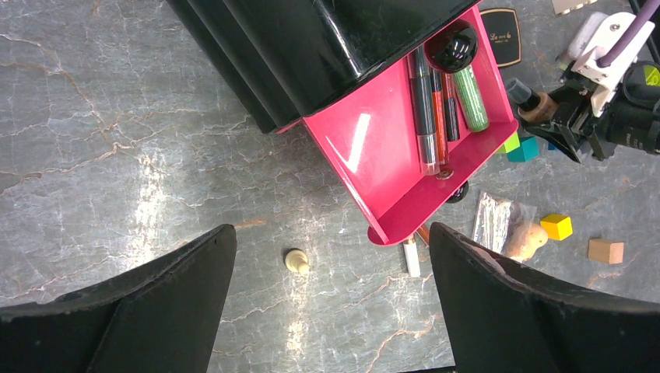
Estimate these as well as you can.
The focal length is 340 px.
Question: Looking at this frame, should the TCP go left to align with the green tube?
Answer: no

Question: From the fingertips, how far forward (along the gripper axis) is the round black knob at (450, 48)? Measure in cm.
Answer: 10.1 centimetres

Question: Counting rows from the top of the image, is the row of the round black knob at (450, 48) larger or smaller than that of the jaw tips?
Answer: smaller

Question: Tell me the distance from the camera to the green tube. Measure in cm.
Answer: 30.3 centimetres

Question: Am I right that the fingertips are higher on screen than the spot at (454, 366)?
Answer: yes

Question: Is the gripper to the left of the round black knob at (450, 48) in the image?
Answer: yes

